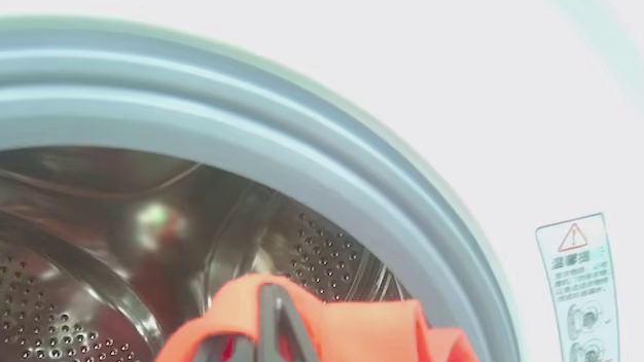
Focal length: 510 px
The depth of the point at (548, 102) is 167 millimeters.
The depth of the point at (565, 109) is 169 millimeters.
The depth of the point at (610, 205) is 184 millimeters.
